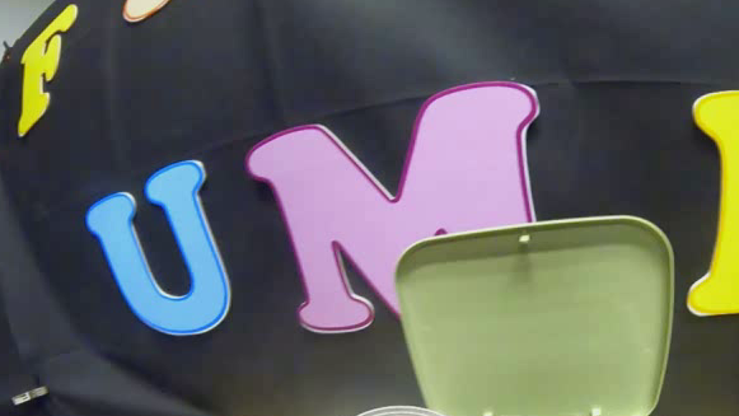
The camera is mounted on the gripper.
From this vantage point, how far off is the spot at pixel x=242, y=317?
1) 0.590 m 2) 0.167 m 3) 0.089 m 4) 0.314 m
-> 1
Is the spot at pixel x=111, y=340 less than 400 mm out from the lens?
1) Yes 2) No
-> 2
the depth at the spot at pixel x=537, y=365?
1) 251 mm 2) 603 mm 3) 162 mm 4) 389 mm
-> 1
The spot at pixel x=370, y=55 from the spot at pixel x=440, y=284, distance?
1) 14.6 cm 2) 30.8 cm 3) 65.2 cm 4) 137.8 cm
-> 2
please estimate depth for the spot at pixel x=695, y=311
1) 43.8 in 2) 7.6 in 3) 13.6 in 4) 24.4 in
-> 3
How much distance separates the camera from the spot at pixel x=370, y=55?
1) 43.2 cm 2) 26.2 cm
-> 1
